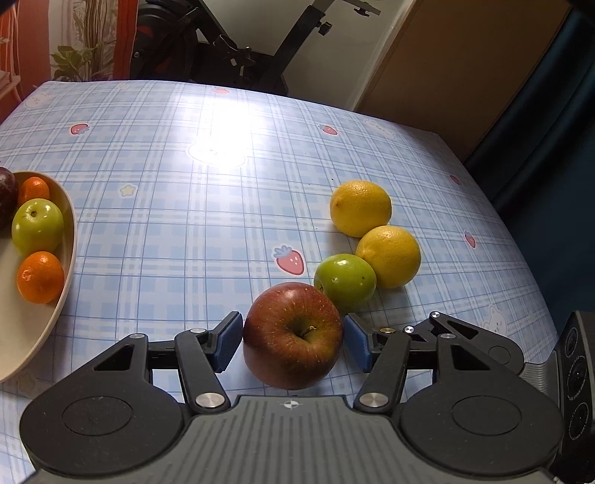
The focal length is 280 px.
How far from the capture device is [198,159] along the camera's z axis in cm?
26.2

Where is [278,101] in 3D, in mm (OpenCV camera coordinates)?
(-21, -232, 392)

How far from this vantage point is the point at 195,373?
71 millimetres

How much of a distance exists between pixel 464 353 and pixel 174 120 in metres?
0.348

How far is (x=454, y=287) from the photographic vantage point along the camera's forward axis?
0.917 ft

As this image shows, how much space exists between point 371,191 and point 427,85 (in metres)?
0.473

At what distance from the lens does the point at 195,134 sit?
284 millimetres

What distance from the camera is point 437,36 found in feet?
1.297

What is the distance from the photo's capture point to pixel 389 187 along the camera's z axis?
343mm

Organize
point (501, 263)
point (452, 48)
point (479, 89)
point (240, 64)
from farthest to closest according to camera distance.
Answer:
point (240, 64)
point (479, 89)
point (452, 48)
point (501, 263)

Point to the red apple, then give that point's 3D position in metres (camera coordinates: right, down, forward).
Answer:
(292, 335), at (0.000, 0.040, 0.128)

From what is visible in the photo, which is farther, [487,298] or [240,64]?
[240,64]

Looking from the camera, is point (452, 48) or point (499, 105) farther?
point (499, 105)

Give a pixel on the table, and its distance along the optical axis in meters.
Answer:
(167, 231), 0.206 meters

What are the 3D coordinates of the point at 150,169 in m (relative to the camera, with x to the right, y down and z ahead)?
(-0.137, -0.077, 0.235)

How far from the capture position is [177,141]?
0.269m

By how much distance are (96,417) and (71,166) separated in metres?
0.268

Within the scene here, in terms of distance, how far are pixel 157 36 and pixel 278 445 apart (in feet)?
3.965

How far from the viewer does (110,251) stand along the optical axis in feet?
0.590
